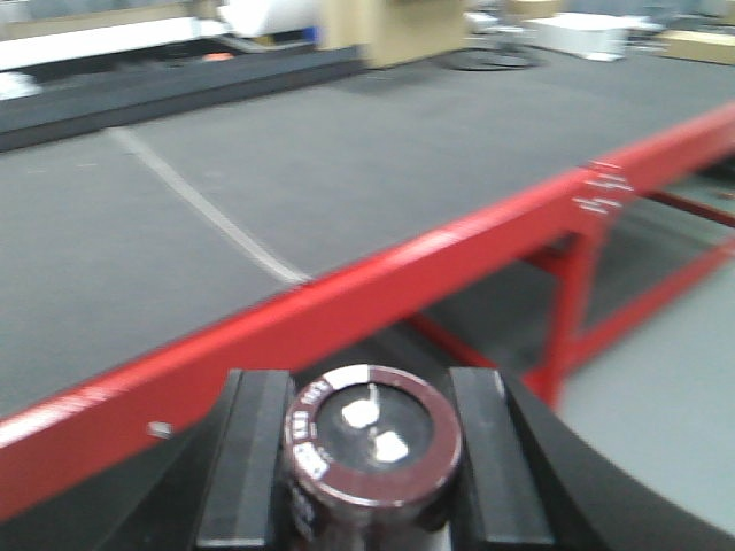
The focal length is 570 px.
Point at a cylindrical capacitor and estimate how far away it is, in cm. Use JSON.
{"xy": [373, 435], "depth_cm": 9.7}
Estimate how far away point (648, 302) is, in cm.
164.5
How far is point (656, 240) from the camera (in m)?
2.17
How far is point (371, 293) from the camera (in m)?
0.76
